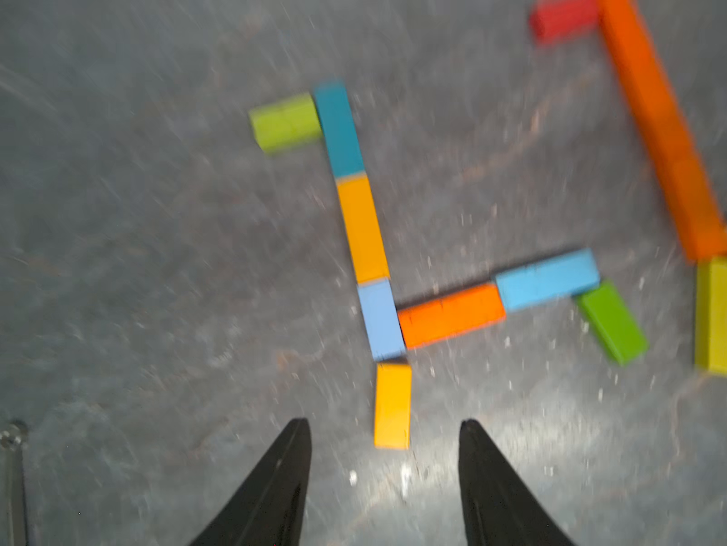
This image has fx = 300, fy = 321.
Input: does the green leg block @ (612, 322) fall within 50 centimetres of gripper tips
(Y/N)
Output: Y.
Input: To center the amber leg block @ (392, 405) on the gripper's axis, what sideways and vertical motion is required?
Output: To center the amber leg block @ (392, 405) on the tool axis, the gripper moves 1 centimetre to the right and 12 centimetres down.
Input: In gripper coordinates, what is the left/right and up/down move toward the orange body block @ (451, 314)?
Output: The gripper should go 6 centimetres to the right and 7 centimetres down.
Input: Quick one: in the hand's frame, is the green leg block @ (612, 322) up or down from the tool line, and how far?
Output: For the arm to point straight at the green leg block @ (612, 322), its up/down shift in the gripper's own frame is 7 centimetres down.
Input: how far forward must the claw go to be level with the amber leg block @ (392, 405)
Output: 11 centimetres.
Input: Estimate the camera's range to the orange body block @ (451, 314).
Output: 26 centimetres.
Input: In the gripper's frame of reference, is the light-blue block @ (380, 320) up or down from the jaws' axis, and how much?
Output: The up/down move of the end effector in its own frame that lines it up with the light-blue block @ (380, 320) is 7 centimetres down.
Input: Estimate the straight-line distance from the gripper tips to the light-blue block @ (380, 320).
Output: 17 centimetres.
